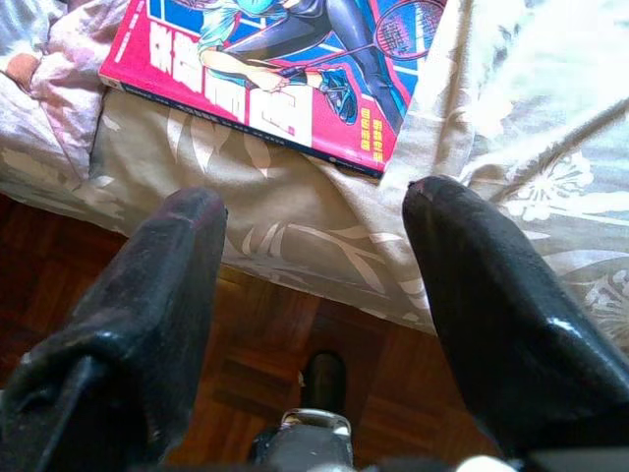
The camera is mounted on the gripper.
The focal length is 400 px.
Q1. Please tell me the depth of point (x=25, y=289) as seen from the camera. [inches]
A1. roughly 32.3 in

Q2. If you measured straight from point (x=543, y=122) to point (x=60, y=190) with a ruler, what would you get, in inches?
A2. roughly 15.9 in

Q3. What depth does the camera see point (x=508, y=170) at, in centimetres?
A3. roughly 28.2 cm

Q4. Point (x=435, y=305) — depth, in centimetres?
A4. roughly 8.7 cm

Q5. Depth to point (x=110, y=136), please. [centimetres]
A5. roughly 30.7 cm

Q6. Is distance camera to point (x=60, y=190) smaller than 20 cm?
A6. no

